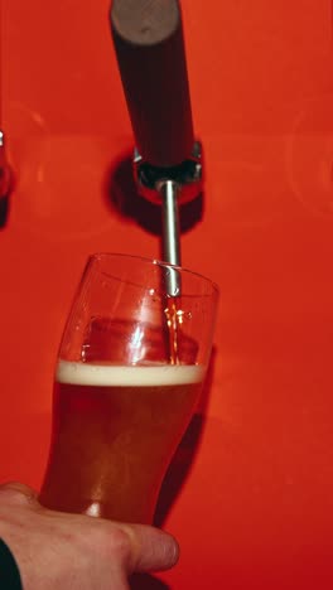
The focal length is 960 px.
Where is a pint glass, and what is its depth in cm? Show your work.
Pixel: (125, 385)
Edge pixels: (92, 513), (158, 261)
Apparent span = √((158 − 92)² + (513 − 261)²) = 260 px
Physical span ≈ 14.5 cm
Distance = focal length × physical span ÷ apparent span = 960 × 14.5 ÷ 260 = 53.5 cm
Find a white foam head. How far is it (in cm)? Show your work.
Pixel: (128, 375)
Edge pixels: (56, 373), (203, 375)
Apparent span = √((203 − 56)² + (375 − 373)²) = 147 px
Physical span ≈ 8.0 cm
Distance = focal length × physical span ÷ apparent span = 960 × 8.0 ÷ 147 = 52.2 cm
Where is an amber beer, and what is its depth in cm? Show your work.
Pixel: (116, 435)
Edge pixels: (70, 511), (159, 364)
Apparent span = √((159 − 70)² + (511 − 364)²) = 172 px
Physical span ≈ 9.4 cm
Distance = focal length × physical span ÷ apparent span = 960 × 9.4 ÷ 172 = 52.5 cm
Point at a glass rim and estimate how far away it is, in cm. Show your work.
Pixel: (157, 264)
Edge pixels: (88, 255), (218, 286)
Apparent span = √((218 − 88)² + (286 − 255)²) = 134 px
Physical span ≈ 7.8 cm
Distance = focal length × physical span ÷ apparent span = 960 × 7.8 ÷ 134 = 55.9 cm
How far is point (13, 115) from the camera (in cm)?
70.3
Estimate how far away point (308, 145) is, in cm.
68.5
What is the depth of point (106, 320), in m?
0.55
